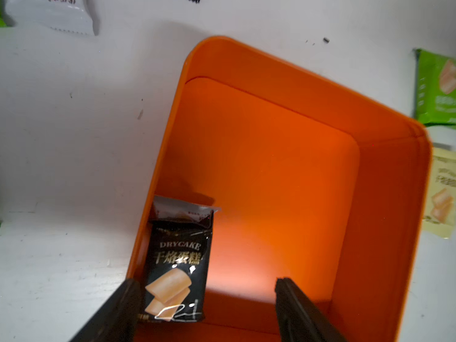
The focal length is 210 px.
A grasp on the black cookie packet at column 178, row 254 requires a jaw opening of about 0.041 meters.
From the camera's viewpoint, the closer of the glossy green packet at column 439, row 73 and the white cookie packet at column 55, row 8 is the white cookie packet.
The vector from the glossy green packet at column 439, row 73 to the black cookie packet at column 178, row 254 has a length of 0.300 meters.
